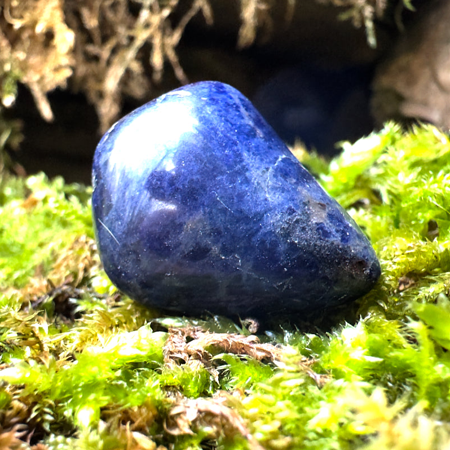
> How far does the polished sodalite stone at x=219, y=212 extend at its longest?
2.6 cm.
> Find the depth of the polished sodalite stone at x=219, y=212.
5.4 cm.
